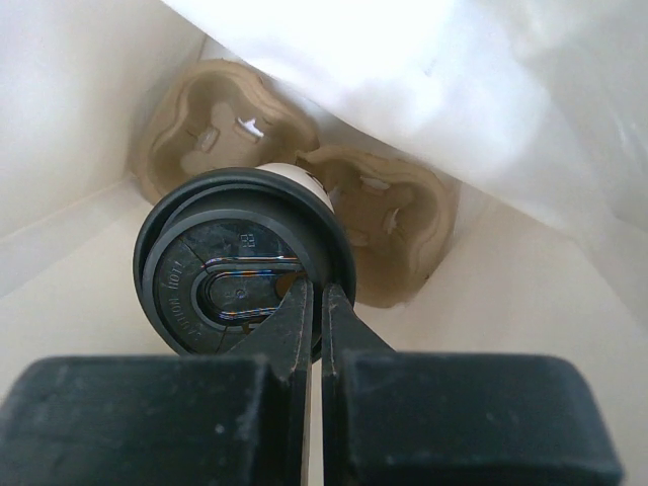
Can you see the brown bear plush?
No.
